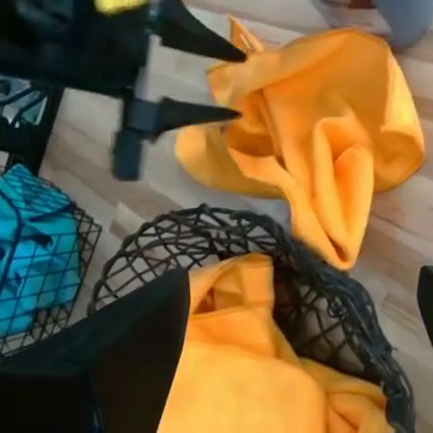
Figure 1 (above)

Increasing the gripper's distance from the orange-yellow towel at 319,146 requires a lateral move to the left.
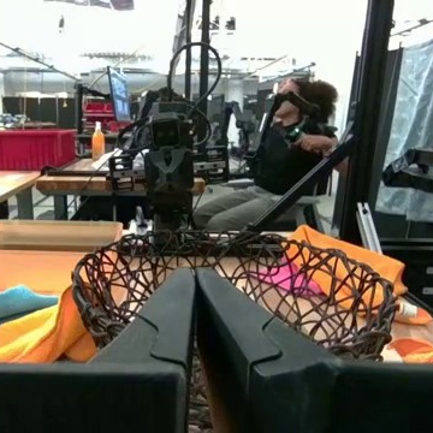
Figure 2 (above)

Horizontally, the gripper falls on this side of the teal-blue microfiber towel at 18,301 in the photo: right
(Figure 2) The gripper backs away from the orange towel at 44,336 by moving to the right.
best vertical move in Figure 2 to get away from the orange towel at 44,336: up
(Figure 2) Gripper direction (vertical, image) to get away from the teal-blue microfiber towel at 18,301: up.
